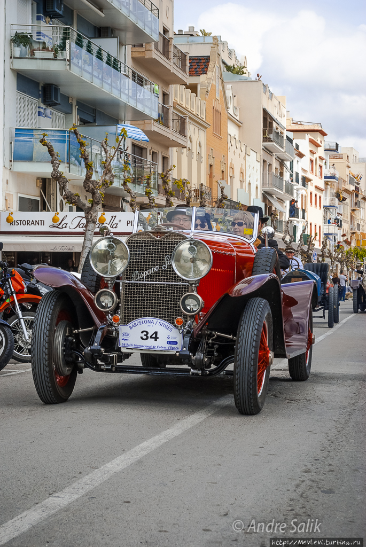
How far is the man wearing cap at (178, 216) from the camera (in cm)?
788.3
